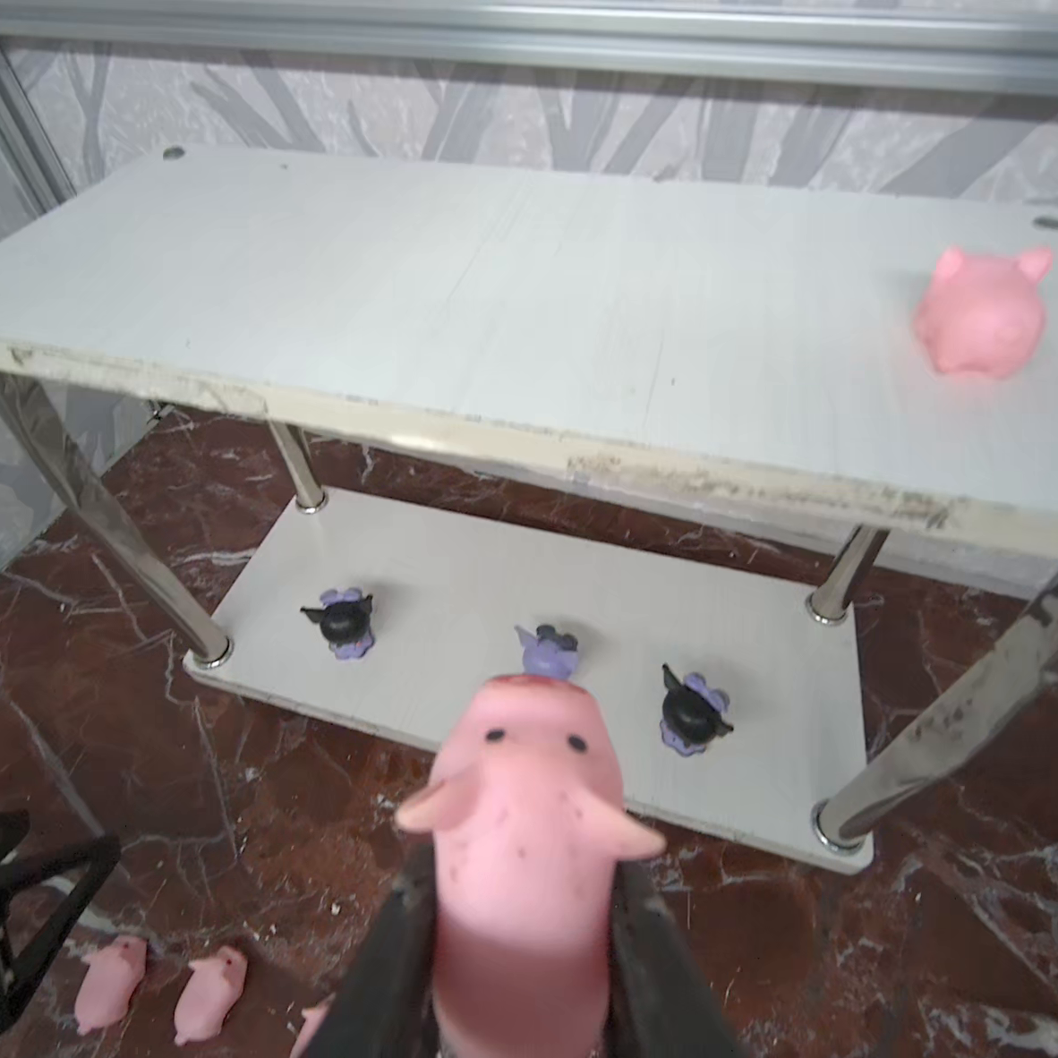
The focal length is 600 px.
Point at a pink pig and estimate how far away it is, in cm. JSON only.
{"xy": [520, 806], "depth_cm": 8.1}
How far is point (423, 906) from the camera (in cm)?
7.9
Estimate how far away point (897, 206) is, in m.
0.290
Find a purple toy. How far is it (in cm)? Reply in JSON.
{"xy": [550, 649], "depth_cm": 42.6}
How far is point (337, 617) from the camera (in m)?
0.441
